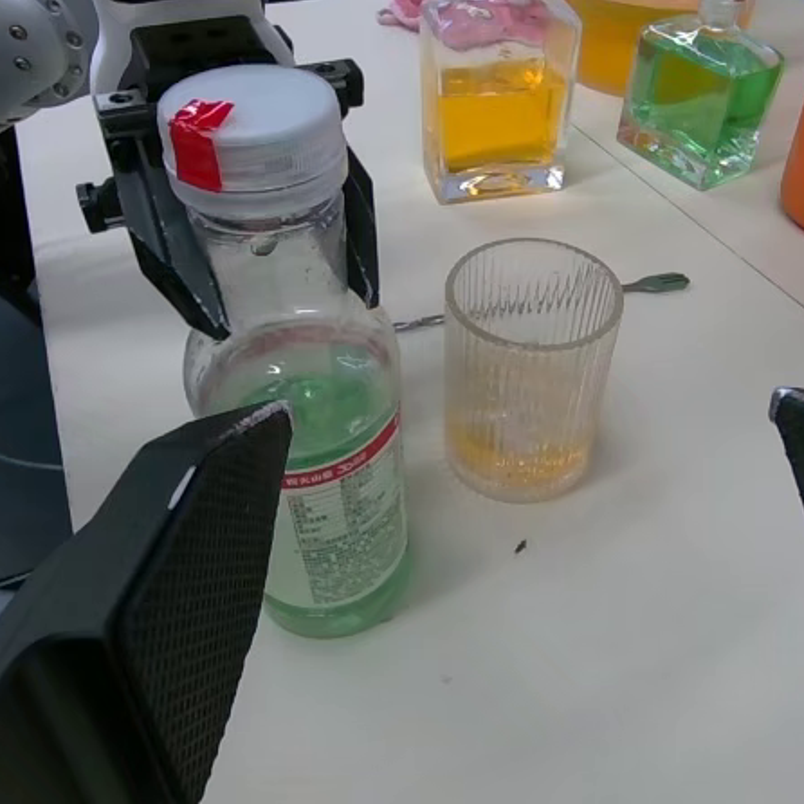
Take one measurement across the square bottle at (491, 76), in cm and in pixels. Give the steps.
Actual span ≈ 9.9 cm
Opposite edges: (420, 76), (575, 76)
Apparent span = 575 − 420 = 155 px
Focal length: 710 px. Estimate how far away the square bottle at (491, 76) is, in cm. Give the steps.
Distance = focal length × actual span / apparent span = 710 × 9.9 / 155 = 45.3 cm
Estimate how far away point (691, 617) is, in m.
0.278
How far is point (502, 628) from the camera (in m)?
0.272
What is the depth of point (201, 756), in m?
0.069
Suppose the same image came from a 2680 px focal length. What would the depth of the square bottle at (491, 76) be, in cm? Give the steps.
Distance = focal length × actual span / apparent span = 2680 × 9.9 / 155 = 171.2 cm
